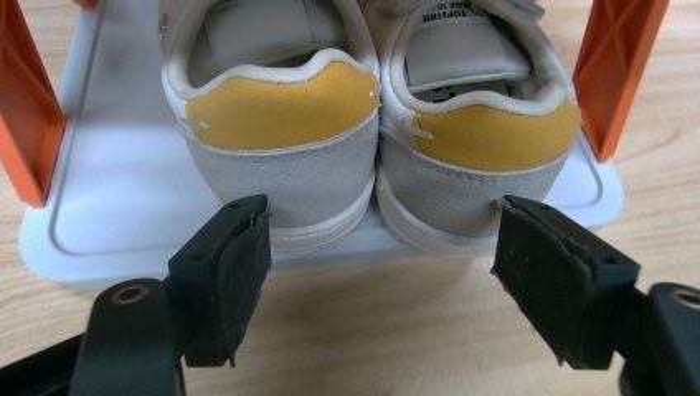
1. Let me know the depth of point (411,164).
(A) 20 cm (B) 9 cm (C) 44 cm (D) 4 cm
B
2. camera distance: point (613,45) less than point (567,238)?
(A) No (B) Yes
A
3. What distance separates point (423,111) from the camera?
(A) 19 cm (B) 41 cm (C) 91 cm (D) 9 cm
D
4. Please compute the straight-line distance between point (613,45) and point (567,238).
(A) 6 cm (B) 13 cm
B
5. does point (190,60) exceed 20 cm in distance from the camera
(A) Yes (B) No
B
